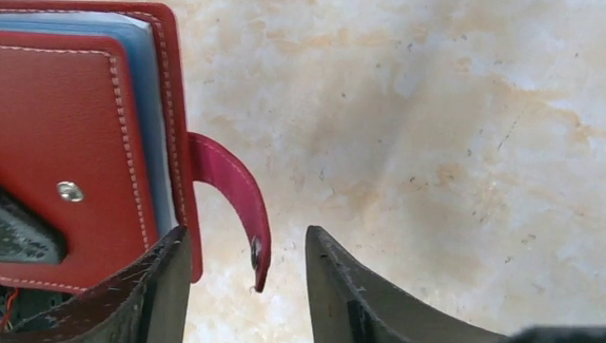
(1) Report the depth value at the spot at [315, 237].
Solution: about 13.1 centimetres
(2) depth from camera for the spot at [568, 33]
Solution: about 22.5 centimetres
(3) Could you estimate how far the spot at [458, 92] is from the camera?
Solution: about 24.6 centimetres
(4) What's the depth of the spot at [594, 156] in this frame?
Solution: about 21.7 centimetres
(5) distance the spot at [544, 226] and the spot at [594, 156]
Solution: about 3.8 centimetres
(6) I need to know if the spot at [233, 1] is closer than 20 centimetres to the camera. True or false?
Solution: false
